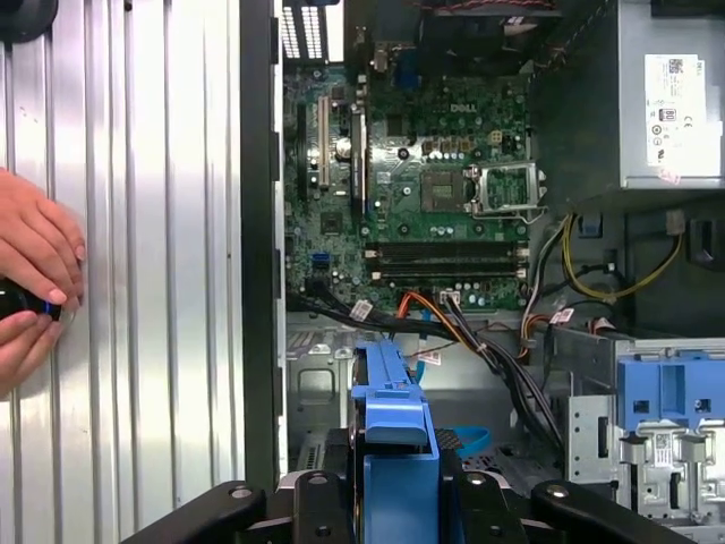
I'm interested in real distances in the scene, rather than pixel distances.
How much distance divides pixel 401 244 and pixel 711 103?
0.847 ft

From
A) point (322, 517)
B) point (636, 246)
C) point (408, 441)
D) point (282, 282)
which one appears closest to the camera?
point (322, 517)

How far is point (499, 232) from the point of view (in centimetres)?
44.8

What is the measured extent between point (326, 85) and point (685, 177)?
315mm

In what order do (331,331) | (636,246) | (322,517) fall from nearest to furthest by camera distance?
(322,517) → (331,331) → (636,246)

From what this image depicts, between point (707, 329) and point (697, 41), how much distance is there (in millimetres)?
210

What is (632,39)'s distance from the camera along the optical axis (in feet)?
1.016

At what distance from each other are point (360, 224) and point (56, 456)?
388mm

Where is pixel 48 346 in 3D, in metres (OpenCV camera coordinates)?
(-0.295, 0.065, 0.421)

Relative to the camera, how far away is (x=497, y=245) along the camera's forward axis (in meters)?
0.442

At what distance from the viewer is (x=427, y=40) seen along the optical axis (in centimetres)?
34.7

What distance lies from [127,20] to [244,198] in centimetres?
32.0

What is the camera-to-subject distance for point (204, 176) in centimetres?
45.8

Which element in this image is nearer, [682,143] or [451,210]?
[682,143]

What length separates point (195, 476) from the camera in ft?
1.500

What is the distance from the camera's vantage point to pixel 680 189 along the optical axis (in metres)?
0.315

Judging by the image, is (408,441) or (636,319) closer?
(408,441)

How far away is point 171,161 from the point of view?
457mm

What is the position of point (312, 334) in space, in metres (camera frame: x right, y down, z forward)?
(-0.043, 0.053, 0.411)

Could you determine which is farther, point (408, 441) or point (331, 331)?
point (331, 331)

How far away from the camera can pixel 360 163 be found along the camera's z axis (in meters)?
0.373

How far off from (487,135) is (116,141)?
1.233 ft

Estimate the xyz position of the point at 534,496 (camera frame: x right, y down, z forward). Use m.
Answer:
(0.043, 0.054, 0.110)
